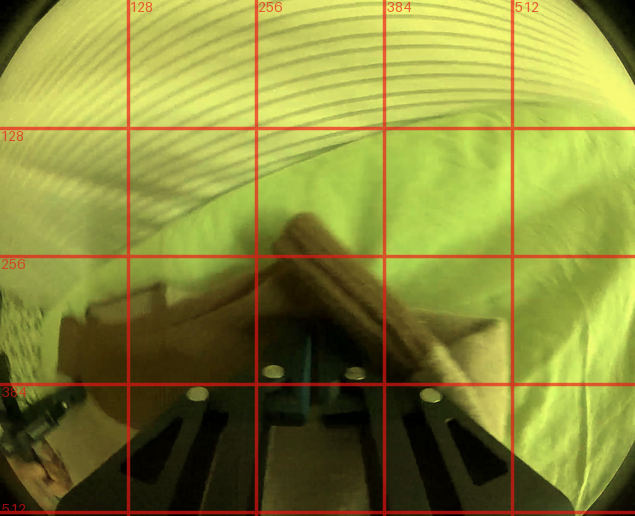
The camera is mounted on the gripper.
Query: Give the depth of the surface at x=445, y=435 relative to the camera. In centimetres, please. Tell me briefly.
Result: About 4.9 cm from the camera.
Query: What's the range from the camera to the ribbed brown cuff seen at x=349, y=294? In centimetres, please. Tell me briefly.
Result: Roughly 9.1 cm from the viewpoint.
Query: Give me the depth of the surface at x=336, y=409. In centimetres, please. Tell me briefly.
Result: Close to 6.7 cm.
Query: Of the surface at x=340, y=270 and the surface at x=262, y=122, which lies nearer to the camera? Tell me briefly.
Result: the surface at x=340, y=270
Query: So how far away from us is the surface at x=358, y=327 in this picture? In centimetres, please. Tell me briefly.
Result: 8.9 cm or so.
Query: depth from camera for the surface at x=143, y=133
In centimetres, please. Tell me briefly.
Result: The camera is 10.7 cm from the surface at x=143, y=133.
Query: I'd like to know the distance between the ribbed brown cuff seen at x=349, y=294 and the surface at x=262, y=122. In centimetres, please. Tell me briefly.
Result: Just about 10.6 cm.
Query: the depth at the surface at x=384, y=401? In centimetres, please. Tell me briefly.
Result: Looks like 6.5 cm.
